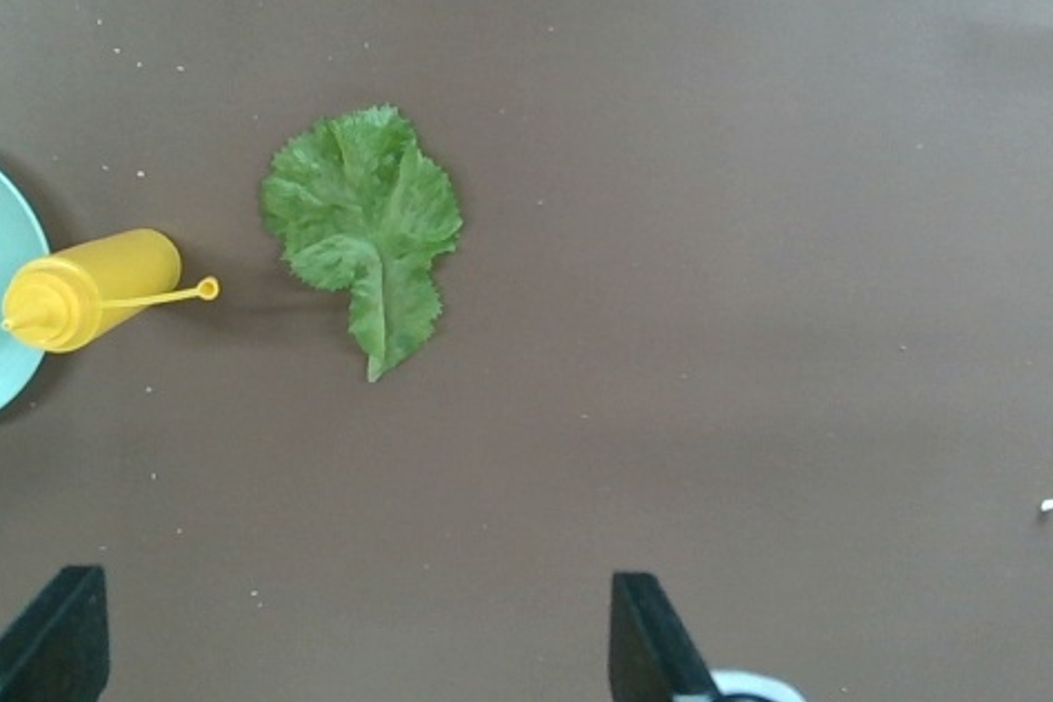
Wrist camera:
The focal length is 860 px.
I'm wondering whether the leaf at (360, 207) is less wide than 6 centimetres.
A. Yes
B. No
B
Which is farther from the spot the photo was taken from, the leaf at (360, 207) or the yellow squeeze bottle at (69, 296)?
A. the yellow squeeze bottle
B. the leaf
B
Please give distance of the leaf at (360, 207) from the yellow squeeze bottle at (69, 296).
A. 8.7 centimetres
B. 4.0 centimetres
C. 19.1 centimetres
C
